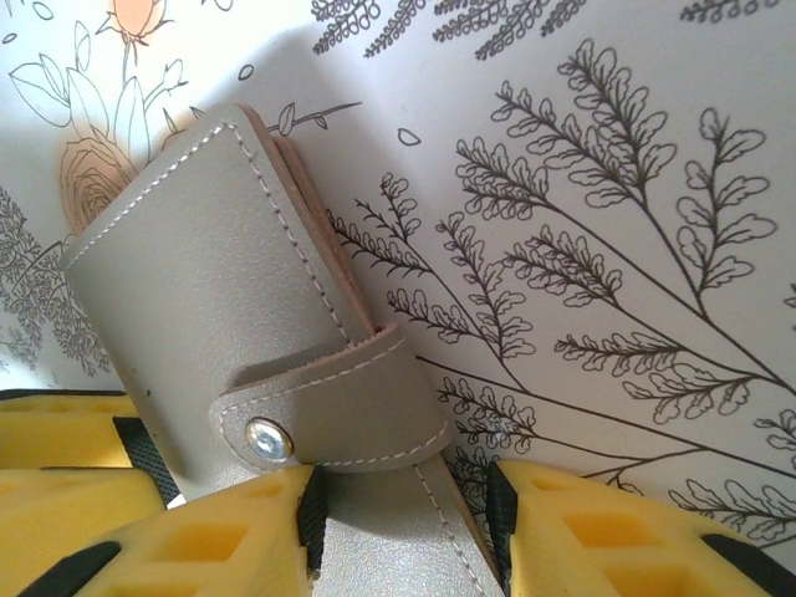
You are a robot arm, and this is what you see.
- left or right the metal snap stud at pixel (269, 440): left
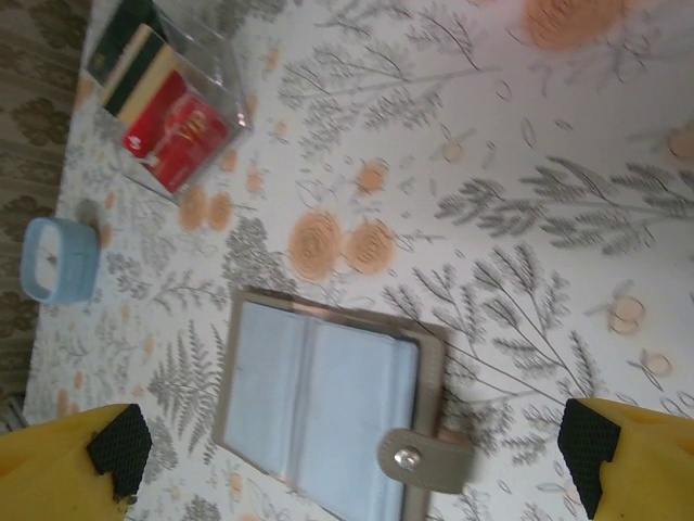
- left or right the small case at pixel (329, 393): left
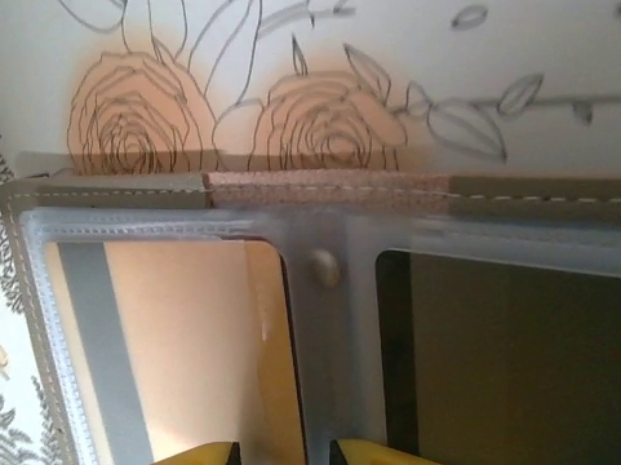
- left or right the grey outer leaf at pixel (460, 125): right
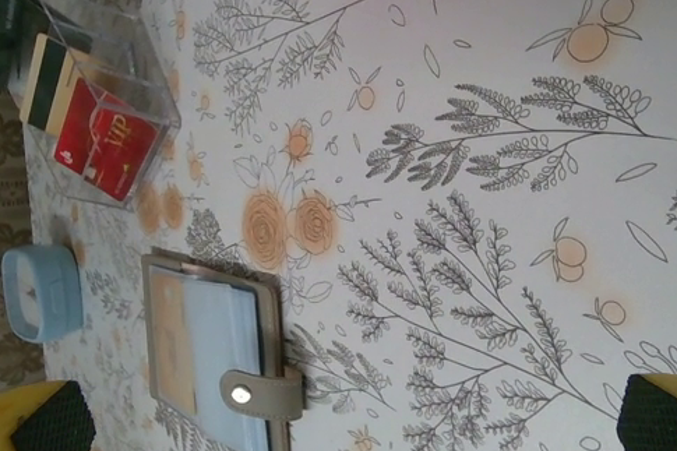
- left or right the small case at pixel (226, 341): left
